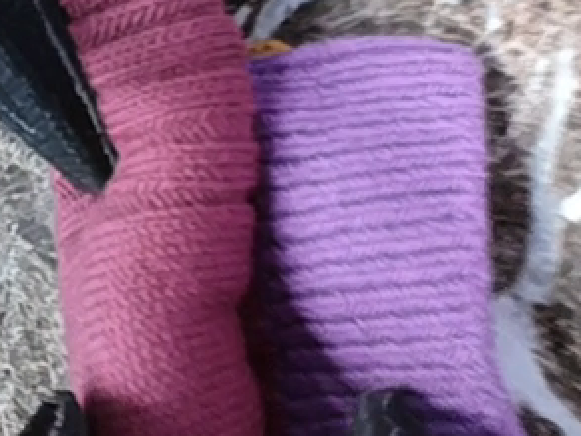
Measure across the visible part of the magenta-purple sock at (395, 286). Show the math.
True span ≈ 3.3 cm
Endpoints: (259, 308), (489, 271)
Span in pixels = sqrt((489 - 259)^2 + (308 - 271)^2) = 233 px
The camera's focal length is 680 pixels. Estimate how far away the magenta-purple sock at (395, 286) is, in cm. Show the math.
Depth = focal length * true span / span in pixels = 680 * 3.3 / 233 = 9.6 cm
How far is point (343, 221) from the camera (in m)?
0.092
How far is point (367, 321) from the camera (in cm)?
8.9
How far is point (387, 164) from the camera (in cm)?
9.1
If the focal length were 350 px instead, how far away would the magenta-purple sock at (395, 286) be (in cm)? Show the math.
Depth = focal length * true span / span in pixels = 350 * 3.3 / 233 = 5.0 cm
